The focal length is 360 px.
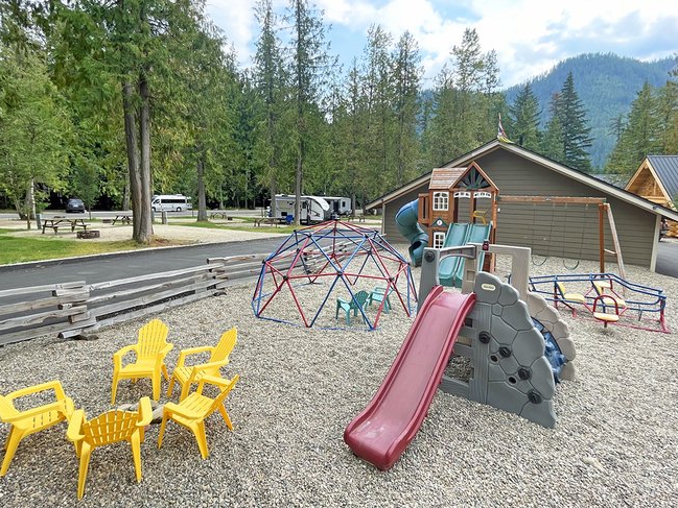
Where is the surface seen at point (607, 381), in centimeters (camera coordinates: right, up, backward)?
(393, -187, -546)

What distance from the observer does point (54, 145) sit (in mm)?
22660

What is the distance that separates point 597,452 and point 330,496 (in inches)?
112

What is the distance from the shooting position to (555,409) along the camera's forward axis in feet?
15.3

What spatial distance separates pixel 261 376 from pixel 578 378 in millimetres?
4693

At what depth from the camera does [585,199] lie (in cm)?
1178

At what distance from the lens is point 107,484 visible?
315cm

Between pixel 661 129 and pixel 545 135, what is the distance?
21.6 m

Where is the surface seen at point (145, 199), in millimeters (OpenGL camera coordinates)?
(-9472, 2661, -17563)

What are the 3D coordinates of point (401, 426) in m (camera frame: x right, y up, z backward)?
(0.64, -1.78, -3.79)

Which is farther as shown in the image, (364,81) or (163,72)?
(364,81)

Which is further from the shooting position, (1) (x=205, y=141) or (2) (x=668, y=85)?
(2) (x=668, y=85)

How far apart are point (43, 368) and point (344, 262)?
11152mm

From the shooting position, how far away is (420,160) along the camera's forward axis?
40.2 m

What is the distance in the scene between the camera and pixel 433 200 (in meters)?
13.5

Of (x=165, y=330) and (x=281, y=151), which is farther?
(x=281, y=151)

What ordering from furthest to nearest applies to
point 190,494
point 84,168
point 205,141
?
point 84,168 > point 205,141 > point 190,494

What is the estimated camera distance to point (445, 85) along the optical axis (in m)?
37.4

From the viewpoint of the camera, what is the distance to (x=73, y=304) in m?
6.28

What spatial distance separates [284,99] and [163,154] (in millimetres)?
11552

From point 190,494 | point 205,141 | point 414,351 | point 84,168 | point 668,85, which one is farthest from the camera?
point 668,85

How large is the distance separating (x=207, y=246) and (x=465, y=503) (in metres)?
17.3

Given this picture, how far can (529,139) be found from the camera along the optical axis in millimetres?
60249
